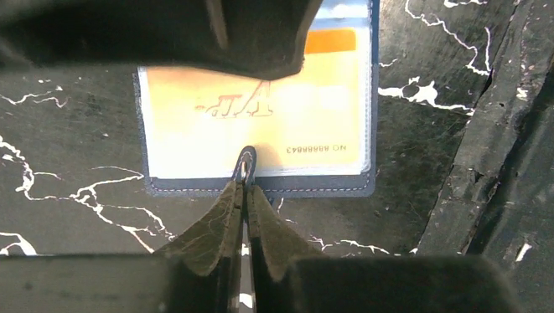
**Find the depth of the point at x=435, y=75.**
16.1 cm, roughly.

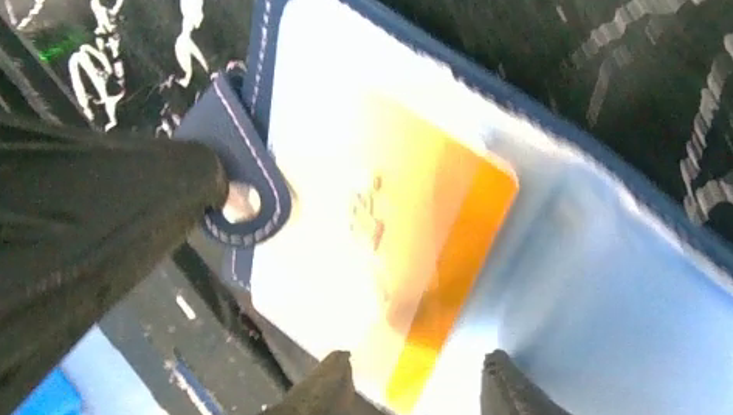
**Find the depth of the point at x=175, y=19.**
19.4 cm, roughly.

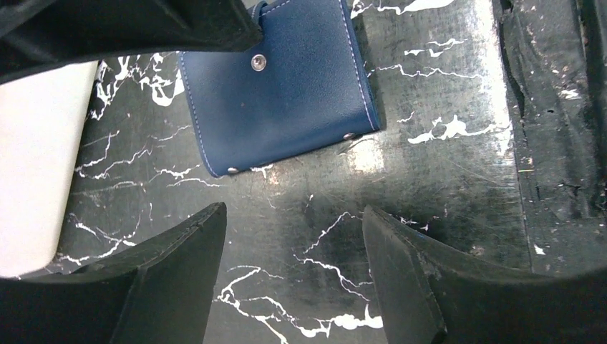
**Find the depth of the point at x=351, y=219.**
17.1 cm, roughly.

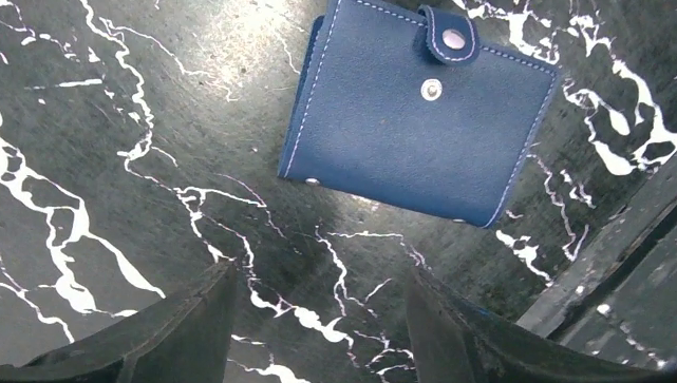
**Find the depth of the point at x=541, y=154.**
23.1 cm, roughly.

